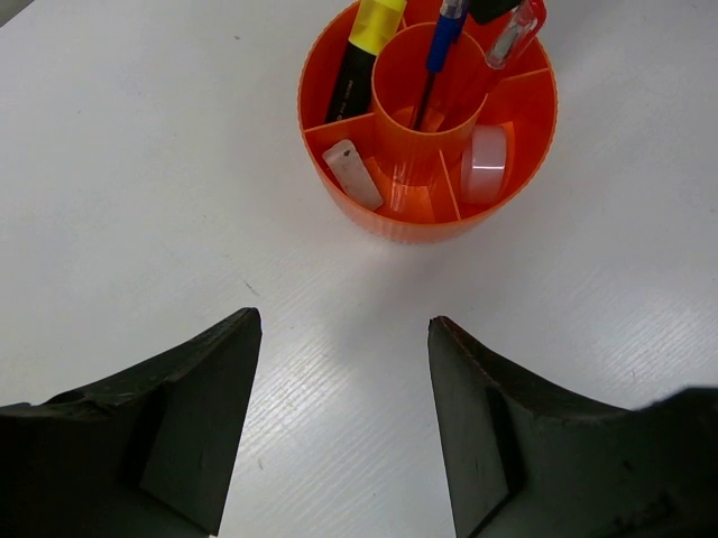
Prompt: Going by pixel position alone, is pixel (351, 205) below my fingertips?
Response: No.

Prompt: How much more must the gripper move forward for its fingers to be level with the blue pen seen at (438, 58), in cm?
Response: The blue pen seen at (438, 58): 15.6 cm.

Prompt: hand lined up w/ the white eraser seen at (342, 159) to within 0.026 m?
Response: No

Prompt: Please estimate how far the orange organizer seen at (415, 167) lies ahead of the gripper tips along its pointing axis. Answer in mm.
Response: Looks like 143 mm.

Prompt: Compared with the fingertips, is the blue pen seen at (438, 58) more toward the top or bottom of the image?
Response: The blue pen seen at (438, 58) is closer to the top edge than the fingertips.

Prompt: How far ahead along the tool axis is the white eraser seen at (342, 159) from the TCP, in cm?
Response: That'd be 14.3 cm.

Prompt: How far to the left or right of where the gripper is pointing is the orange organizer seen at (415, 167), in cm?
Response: 4.0 cm right to line up with the orange organizer seen at (415, 167).

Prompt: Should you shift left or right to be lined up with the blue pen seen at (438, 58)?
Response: My answer: right.

